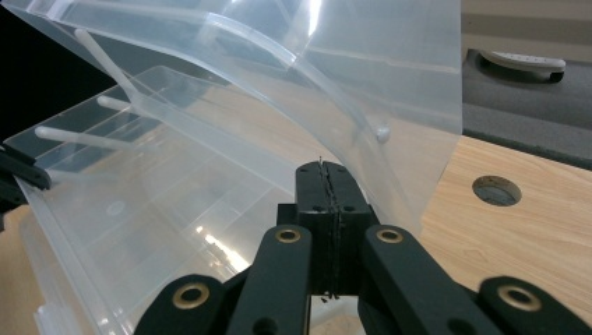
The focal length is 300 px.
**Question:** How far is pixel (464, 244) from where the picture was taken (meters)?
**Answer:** 0.311 meters.

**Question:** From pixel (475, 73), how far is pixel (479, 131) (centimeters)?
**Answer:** 52.8 centimeters.

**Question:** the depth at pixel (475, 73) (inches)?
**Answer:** 65.3 inches.

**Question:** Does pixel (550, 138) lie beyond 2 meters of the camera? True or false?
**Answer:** False.

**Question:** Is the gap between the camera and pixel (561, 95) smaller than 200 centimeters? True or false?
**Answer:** True.

